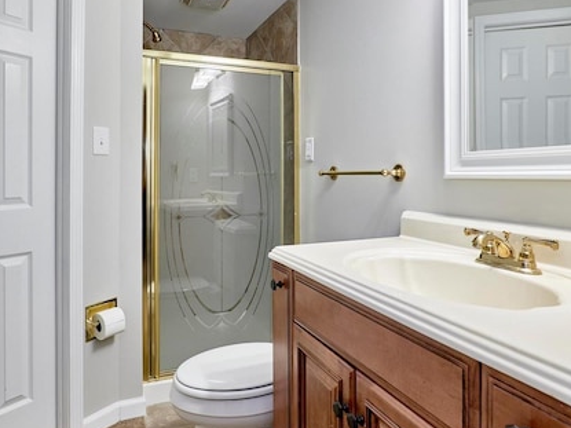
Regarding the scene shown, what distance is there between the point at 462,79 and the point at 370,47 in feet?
1.66

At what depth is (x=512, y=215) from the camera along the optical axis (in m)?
1.18

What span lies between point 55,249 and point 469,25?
1654 mm

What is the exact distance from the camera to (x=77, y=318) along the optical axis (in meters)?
1.55

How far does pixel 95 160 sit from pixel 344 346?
49.3 inches

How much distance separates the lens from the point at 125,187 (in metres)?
1.73

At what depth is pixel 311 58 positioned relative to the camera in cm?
209

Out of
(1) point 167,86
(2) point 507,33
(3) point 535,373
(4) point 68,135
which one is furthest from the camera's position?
(1) point 167,86

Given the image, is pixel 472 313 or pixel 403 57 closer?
pixel 472 313

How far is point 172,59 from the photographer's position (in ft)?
6.20

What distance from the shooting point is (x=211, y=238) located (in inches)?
82.8

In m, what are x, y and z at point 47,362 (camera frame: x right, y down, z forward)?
(-0.95, 0.59, 1.53)

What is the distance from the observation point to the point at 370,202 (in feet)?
5.59

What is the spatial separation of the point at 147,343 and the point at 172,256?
0.43m

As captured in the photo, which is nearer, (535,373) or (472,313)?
(535,373)

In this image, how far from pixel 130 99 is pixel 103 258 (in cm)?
71

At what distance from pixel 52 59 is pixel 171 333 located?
1.38 metres

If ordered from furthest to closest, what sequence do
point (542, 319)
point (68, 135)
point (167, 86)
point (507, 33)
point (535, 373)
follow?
point (167, 86) → point (68, 135) → point (507, 33) → point (542, 319) → point (535, 373)

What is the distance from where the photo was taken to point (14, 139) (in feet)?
4.47

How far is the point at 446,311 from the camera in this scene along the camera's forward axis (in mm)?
680

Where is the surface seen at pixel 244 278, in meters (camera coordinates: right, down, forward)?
(-0.24, 0.35, 2.22)

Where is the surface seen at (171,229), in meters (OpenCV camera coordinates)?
(-0.58, 0.07, 1.97)

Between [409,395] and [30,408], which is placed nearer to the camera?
[409,395]
